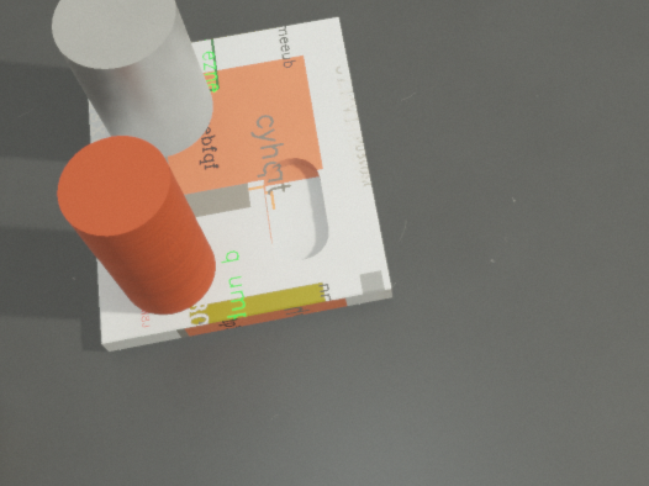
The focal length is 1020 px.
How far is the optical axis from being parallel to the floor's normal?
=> 25 degrees
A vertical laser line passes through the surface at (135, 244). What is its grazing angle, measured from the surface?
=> 0 degrees
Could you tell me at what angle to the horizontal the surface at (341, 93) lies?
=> 0 degrees
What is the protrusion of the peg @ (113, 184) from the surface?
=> 7 centimetres
